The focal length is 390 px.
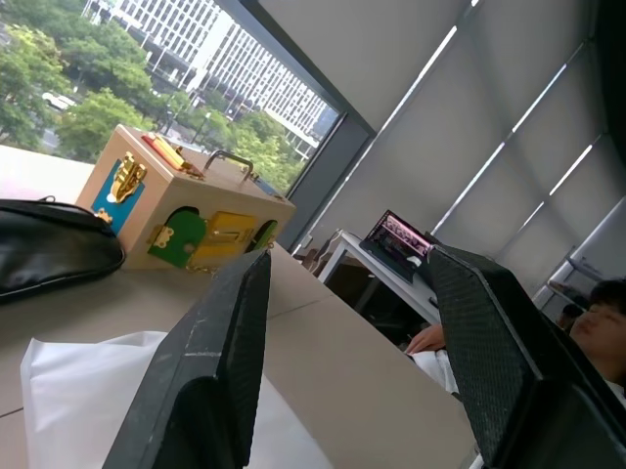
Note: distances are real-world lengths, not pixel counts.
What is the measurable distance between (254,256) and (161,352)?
31mm

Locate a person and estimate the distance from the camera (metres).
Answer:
[599, 322], 1.006 metres

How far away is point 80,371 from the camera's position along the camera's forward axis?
0.269 m

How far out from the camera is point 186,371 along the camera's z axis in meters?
0.060

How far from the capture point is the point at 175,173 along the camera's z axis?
46.0 centimetres

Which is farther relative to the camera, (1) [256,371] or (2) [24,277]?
(2) [24,277]

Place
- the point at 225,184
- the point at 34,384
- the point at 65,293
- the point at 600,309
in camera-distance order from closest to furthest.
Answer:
the point at 34,384 < the point at 65,293 < the point at 225,184 < the point at 600,309

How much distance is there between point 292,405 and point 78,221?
0.317 m

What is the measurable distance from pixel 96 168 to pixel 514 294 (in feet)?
1.821

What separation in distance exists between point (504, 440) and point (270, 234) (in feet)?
2.144

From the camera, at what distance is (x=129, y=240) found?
470mm

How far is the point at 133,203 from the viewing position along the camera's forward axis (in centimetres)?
47.3

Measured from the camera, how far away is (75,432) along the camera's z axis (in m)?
0.237

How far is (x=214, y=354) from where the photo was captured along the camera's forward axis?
2.44 inches

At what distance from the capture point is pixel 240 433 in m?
0.067

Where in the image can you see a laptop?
[397, 238]

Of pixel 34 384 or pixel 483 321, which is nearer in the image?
pixel 483 321

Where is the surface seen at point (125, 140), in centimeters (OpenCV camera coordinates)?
(-24.0, -12.2, 48.8)

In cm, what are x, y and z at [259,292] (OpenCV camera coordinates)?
(-1.2, 1.3, 8.6)
